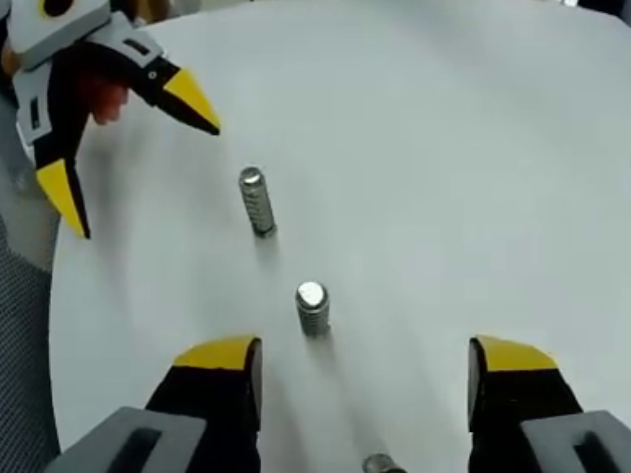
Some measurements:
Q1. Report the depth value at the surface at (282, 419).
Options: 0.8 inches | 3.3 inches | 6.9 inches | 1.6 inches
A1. 6.9 inches

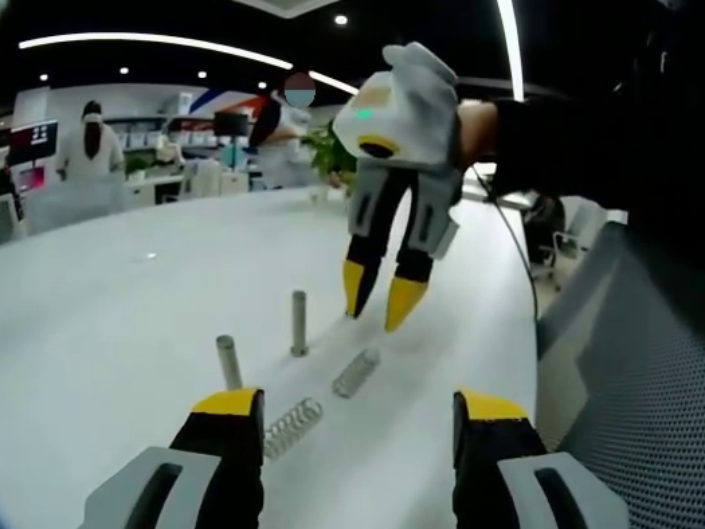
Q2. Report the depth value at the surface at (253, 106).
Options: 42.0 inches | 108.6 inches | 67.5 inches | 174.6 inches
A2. 174.6 inches

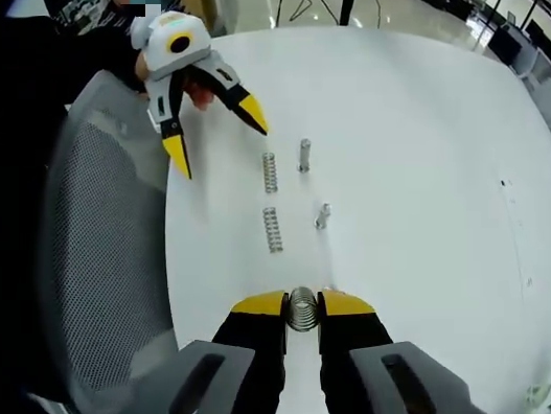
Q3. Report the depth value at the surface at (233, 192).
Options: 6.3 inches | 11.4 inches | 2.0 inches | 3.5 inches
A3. 11.4 inches

